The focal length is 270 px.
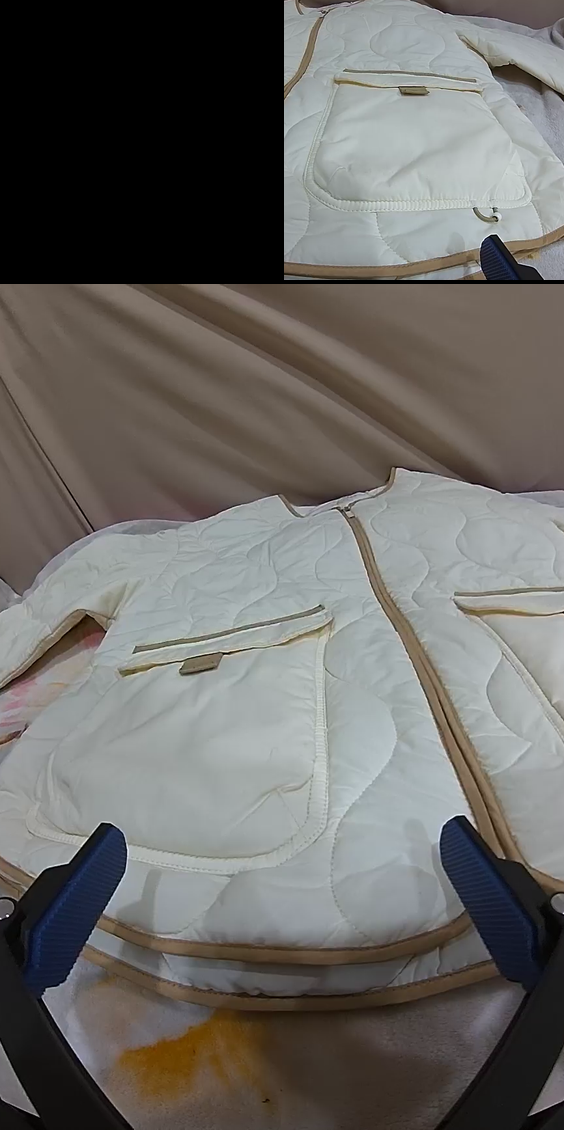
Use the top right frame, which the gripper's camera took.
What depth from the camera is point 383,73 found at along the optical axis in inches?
10.31

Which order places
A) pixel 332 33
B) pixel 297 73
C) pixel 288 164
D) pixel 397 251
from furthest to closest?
pixel 332 33, pixel 297 73, pixel 288 164, pixel 397 251

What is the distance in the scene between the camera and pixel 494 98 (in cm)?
24.1

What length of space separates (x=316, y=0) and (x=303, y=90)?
402mm

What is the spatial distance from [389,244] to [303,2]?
0.576 metres

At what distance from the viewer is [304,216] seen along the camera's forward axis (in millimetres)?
116

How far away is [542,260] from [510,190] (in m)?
0.045

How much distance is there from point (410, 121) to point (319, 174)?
0.073 metres

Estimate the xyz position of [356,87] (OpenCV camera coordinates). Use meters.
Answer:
(-0.057, -0.046, 0.226)

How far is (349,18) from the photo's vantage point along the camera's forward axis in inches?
14.91

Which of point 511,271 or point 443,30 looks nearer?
point 511,271

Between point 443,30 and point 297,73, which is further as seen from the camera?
point 443,30

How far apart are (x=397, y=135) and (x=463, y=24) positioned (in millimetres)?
298

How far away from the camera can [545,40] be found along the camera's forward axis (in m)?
0.509

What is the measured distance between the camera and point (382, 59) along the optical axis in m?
0.294

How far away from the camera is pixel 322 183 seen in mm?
133

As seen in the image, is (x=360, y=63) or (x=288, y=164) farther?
(x=360, y=63)

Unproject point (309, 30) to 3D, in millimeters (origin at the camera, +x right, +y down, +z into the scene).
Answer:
(-164, -169, 354)

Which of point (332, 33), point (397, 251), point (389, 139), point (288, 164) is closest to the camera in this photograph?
point (397, 251)

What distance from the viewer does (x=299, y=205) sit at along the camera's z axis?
0.395 feet

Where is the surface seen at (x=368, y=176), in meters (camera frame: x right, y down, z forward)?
(-0.029, 0.019, 0.136)

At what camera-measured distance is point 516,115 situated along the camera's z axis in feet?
0.710

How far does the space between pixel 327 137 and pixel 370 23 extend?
0.266 meters
